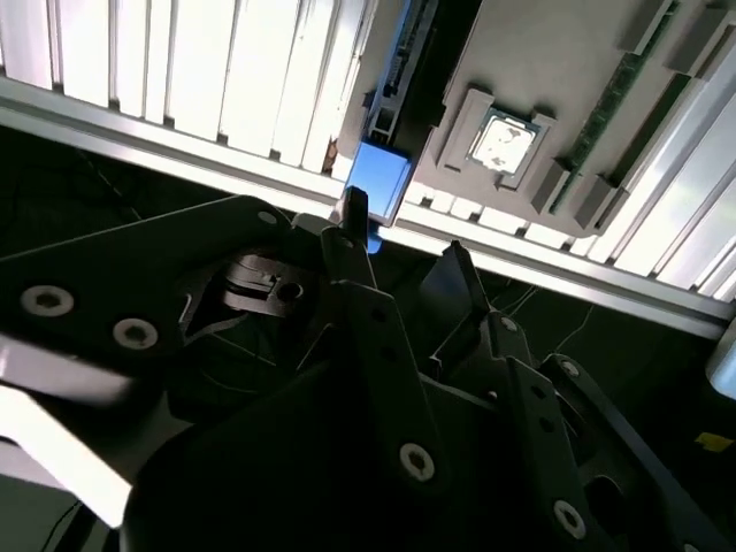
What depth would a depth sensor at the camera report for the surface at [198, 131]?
13.1 inches
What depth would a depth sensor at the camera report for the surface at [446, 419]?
3.4 inches
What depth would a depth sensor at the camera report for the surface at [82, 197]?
50.5 inches
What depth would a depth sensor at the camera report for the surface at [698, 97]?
11.8 inches
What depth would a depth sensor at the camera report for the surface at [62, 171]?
49.2 inches
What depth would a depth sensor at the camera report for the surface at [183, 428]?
2.7 inches
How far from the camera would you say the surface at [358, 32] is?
11.5 inches
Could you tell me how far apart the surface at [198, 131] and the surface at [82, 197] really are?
46.4 inches
